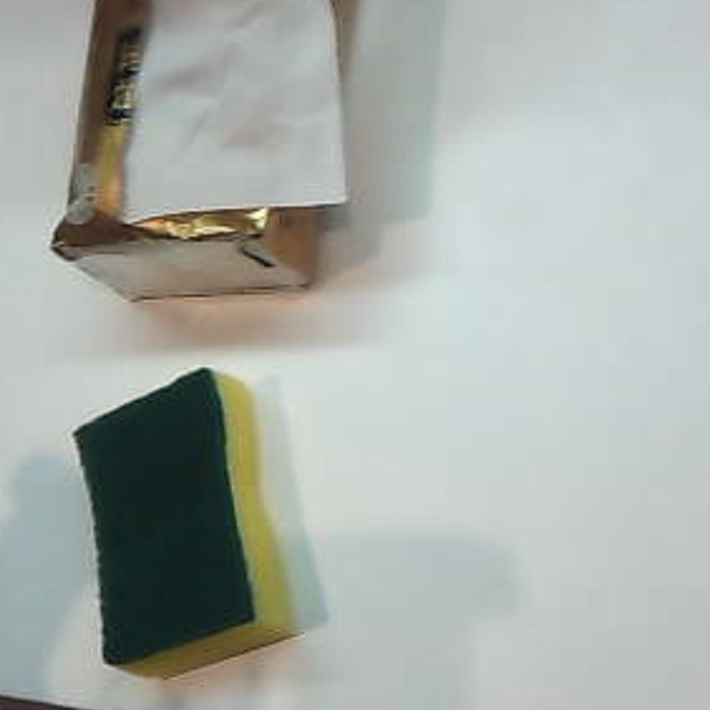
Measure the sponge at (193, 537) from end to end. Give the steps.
Real span ≈ 11.0 cm
Endpoints: (174, 382), (210, 664)
Apparent span = sqrt((210 - 174)^2 + (664 - 382)^2) = 284 px
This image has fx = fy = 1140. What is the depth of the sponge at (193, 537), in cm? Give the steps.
Distance = focal length * real span / apparent span = 1140 * 11.0 / 284 = 44.2 cm
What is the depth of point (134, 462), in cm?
45.2
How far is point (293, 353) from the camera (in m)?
0.45
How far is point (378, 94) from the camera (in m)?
0.46
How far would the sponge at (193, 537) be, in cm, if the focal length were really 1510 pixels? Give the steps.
Distance = focal length * real span / apparent span = 1510 * 11.0 / 284 = 58.5 cm
